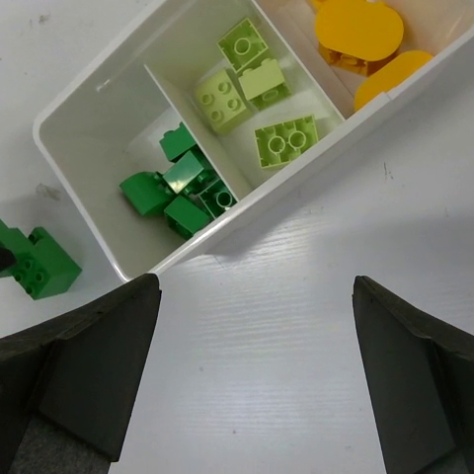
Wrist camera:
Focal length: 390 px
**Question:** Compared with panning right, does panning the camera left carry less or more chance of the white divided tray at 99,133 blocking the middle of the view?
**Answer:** More.

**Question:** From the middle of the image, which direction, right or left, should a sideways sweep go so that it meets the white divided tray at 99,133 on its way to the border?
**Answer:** Left.

